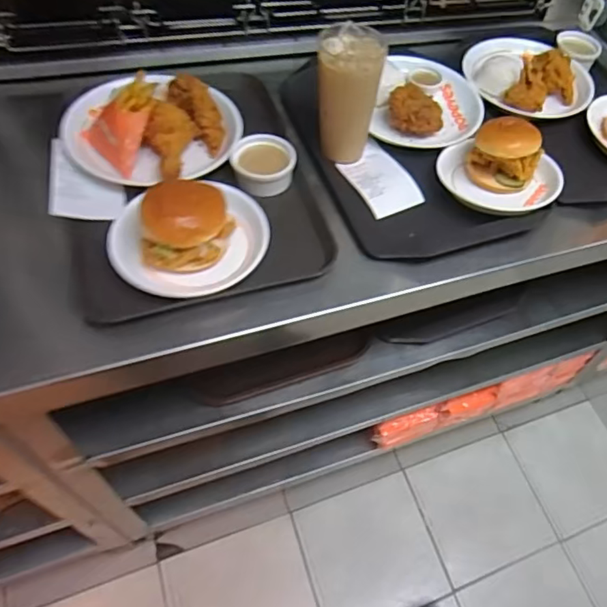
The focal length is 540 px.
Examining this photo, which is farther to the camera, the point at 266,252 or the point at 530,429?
the point at 530,429

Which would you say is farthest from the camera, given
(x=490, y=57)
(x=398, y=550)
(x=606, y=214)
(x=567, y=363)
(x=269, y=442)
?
(x=398, y=550)

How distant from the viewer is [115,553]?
122.4 centimetres

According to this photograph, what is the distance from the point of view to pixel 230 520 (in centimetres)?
126.7

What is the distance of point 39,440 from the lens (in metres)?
0.680

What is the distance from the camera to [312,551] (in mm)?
1243

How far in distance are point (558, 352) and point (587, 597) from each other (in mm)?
627

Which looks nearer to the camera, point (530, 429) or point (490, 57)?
point (490, 57)

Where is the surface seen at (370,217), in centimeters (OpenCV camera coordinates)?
(9.2, -11.4, 71.2)

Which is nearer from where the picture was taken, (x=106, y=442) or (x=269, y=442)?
(x=106, y=442)

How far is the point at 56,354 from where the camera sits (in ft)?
2.273

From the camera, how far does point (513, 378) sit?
1121 mm

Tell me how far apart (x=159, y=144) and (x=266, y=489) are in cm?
84.0

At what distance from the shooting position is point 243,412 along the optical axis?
843 millimetres

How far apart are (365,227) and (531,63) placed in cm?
42.0

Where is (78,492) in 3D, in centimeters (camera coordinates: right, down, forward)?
(-31.0, 26.5, 81.6)

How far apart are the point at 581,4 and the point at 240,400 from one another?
0.942 m

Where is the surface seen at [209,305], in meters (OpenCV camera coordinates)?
(-0.106, 0.002, 0.653)

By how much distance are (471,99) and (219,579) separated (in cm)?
109.6

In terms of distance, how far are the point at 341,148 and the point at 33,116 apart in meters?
0.489

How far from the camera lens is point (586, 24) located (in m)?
0.974

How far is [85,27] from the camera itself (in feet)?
2.724

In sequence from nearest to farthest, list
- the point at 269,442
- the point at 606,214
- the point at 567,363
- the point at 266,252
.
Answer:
the point at 266,252, the point at 606,214, the point at 269,442, the point at 567,363
